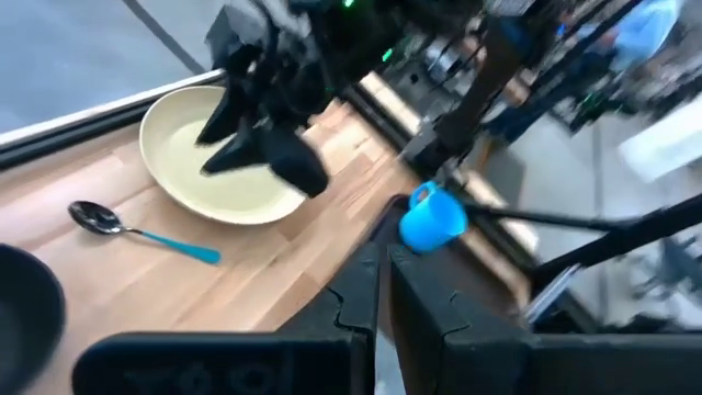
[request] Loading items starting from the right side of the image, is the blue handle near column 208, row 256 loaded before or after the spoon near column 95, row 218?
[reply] before
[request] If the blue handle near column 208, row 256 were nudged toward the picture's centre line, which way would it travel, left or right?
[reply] right
